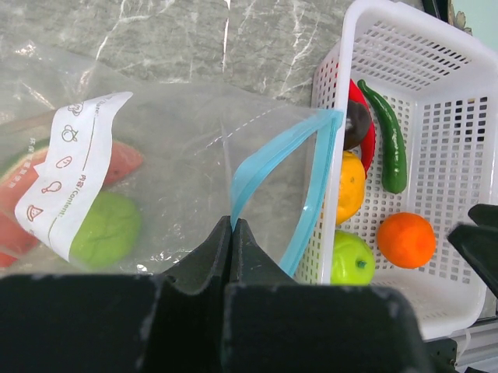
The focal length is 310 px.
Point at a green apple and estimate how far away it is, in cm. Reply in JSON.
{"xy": [109, 229], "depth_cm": 24.5}
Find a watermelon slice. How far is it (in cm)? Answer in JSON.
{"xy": [123, 162], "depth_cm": 29.5}
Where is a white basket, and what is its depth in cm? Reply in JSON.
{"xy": [459, 132], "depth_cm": 42.4}
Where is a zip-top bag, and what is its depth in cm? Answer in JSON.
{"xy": [179, 132], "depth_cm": 32.6}
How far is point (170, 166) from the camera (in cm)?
32.3
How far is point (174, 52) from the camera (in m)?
0.320
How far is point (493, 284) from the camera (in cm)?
16.0
